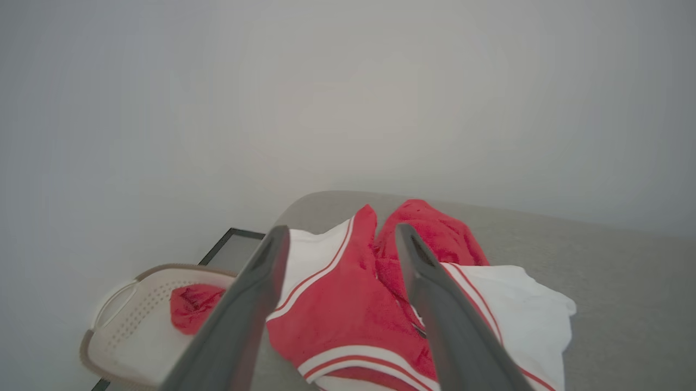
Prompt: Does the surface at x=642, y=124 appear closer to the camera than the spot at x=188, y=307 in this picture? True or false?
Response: true

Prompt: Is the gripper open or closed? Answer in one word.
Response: Open

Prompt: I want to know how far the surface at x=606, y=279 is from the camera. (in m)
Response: Roughly 0.306 m from the viewpoint.

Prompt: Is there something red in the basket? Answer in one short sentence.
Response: Yes, there is a red cloth in the basket.

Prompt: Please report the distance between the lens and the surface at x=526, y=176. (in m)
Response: Looks like 0.528 m.

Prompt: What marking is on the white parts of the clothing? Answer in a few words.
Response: Thin red stripes

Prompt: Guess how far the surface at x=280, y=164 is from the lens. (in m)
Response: About 0.685 m from the camera.

